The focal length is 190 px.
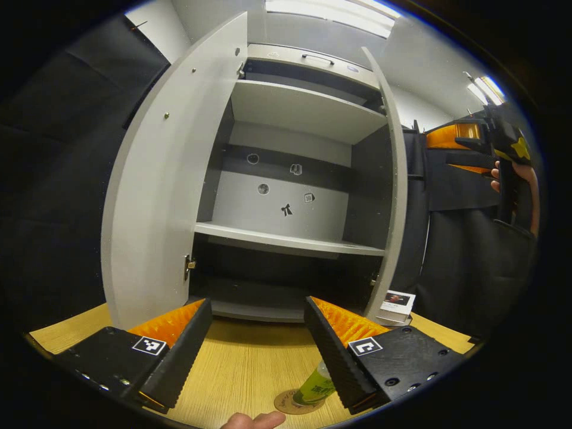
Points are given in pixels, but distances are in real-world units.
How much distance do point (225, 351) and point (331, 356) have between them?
42.4 cm

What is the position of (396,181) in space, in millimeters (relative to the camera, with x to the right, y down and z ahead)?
(270, -90, 405)

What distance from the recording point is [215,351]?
1.082 ft

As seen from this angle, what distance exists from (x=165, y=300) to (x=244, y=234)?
0.210 meters

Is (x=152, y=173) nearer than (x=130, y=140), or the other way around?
(x=130, y=140)

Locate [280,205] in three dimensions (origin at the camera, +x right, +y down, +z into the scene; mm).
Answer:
(-18, -34, 678)

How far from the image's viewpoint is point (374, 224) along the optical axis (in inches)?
20.46

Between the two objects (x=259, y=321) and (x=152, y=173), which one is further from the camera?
(x=259, y=321)

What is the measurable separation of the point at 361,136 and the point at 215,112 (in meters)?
0.527

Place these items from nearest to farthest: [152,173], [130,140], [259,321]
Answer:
[130,140]
[152,173]
[259,321]

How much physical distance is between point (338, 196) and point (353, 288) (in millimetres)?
378

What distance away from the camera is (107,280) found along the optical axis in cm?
9.4

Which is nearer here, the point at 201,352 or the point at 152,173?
the point at 152,173

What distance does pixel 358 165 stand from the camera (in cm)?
65.7

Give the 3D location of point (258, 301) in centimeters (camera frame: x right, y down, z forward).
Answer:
(-6.5, 25.8, 45.2)

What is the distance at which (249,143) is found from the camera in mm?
643

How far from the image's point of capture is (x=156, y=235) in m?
0.181

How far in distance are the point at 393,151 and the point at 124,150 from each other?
531mm

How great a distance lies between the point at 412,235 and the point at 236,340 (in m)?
1.402

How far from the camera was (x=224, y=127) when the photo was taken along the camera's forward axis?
491mm

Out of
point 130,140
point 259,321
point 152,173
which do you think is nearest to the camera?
point 130,140

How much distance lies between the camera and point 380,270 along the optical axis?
0.421m

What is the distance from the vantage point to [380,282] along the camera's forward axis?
39.9 centimetres
